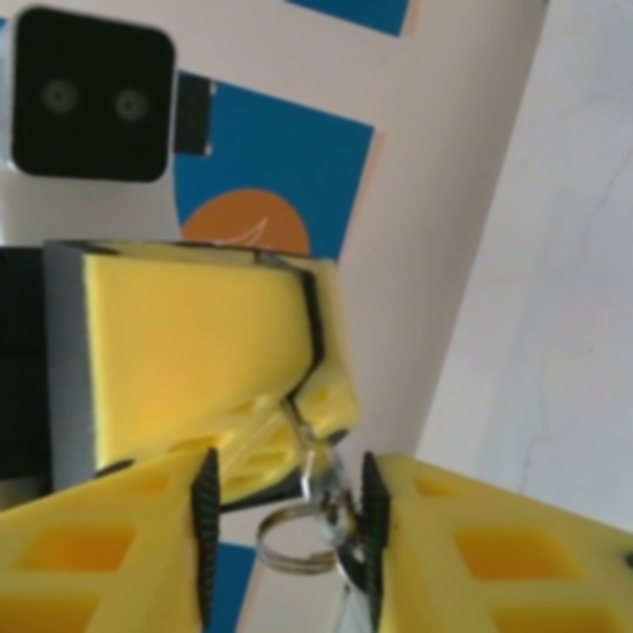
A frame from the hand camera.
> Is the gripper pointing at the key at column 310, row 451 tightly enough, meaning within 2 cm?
yes
